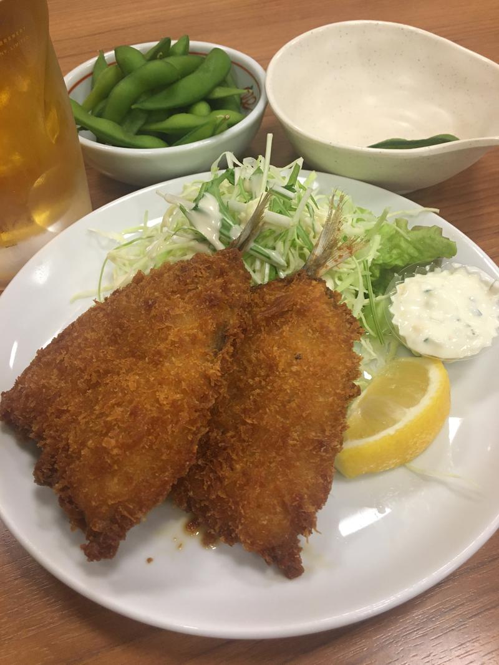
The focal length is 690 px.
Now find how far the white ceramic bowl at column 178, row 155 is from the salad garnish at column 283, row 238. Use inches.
2.7 in.

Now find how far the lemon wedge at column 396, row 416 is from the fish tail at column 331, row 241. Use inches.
3.5 in.

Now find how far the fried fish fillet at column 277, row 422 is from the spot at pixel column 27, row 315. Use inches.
5.1 in.

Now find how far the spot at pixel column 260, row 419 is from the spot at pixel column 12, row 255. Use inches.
5.9 in.

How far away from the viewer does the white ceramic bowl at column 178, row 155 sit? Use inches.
13.8 in.

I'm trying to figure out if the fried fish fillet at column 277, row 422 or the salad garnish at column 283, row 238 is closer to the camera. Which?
The fried fish fillet.

